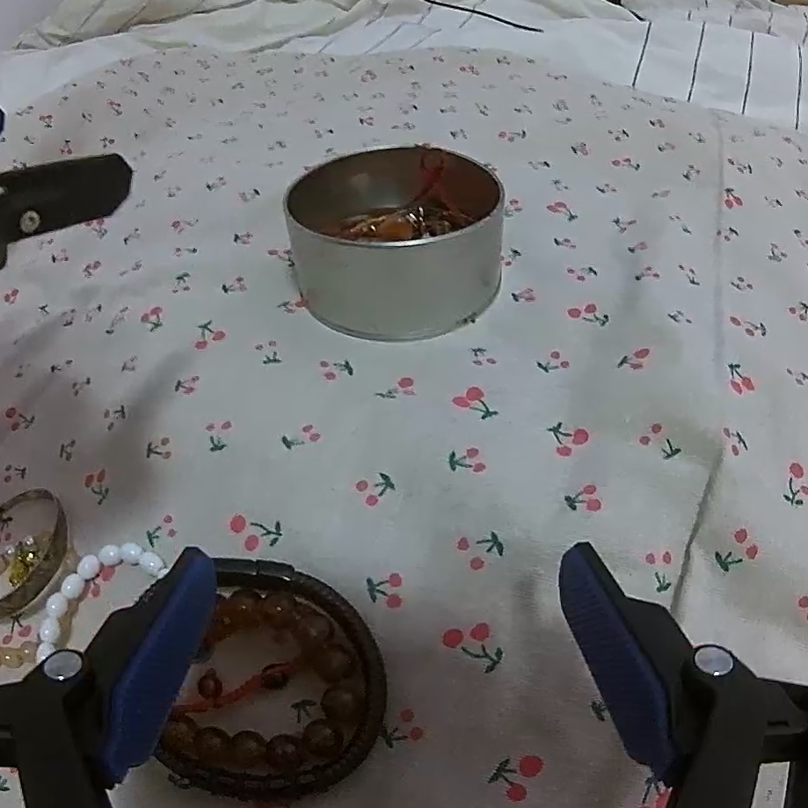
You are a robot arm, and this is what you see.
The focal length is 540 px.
Estimate the round metal tin at <395, 265>'s real width, not how big it looks in the image.
[A] 2 inches [B] 4 inches
Answer:
B
What's the length of the vector from the cherry-print sheet at <737, 442> to the round metal tin at <395, 265>?
[A] 36 inches [B] 10 inches [C] 19 inches [D] 6 inches
Answer:
D
Is the round metal tin at <395, 265> or the cherry-print sheet at <737, 442> the nearer one?
[A] the cherry-print sheet [B] the round metal tin
Answer:
A
